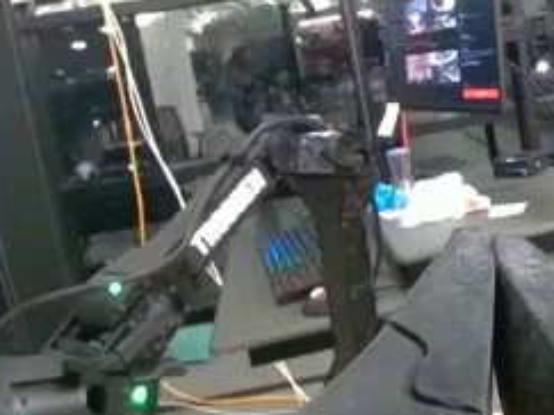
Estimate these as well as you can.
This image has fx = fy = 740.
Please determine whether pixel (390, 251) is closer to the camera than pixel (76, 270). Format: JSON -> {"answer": true}
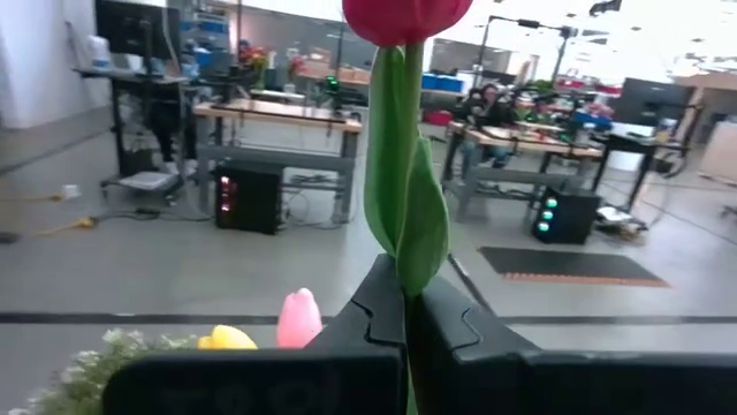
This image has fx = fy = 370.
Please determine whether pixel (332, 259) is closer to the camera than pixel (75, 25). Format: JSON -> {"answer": true}
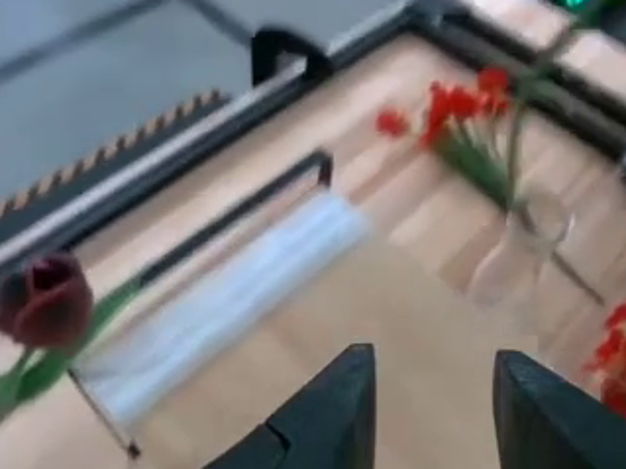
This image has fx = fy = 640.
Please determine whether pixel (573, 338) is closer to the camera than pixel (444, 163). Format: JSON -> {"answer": true}
